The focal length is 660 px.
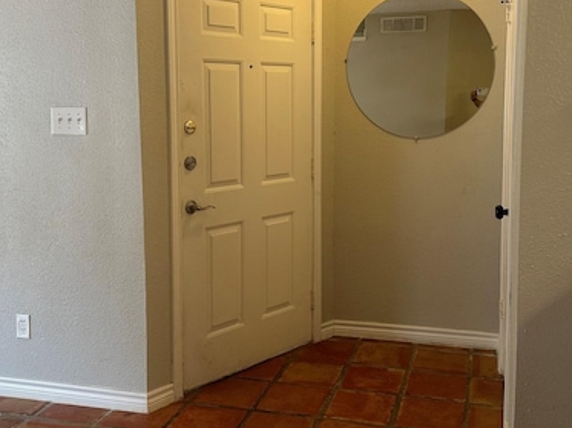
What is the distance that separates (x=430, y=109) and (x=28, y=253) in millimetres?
1909

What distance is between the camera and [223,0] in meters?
2.76

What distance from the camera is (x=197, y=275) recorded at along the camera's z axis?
289cm

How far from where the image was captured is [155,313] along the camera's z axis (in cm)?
275

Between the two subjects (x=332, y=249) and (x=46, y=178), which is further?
(x=332, y=249)

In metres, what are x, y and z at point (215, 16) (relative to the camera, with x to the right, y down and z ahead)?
(-0.30, -0.83, 2.75)

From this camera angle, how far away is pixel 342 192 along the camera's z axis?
133 inches

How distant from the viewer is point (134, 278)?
270cm

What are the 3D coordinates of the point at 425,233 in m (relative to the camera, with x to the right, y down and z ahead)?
(0.70, 0.10, 3.29)

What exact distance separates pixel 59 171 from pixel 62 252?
33 centimetres

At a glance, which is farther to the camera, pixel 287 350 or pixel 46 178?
pixel 287 350

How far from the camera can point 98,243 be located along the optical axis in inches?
107

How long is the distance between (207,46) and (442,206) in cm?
137

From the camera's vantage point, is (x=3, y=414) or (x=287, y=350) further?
(x=287, y=350)

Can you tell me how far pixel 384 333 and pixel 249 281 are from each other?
2.68 ft

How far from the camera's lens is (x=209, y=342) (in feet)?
9.78

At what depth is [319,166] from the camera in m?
3.27

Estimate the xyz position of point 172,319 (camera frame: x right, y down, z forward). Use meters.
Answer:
(-0.47, 0.43, 2.82)

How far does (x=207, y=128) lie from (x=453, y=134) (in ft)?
3.90

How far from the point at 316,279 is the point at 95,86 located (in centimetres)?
145

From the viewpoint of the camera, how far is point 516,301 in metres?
2.11
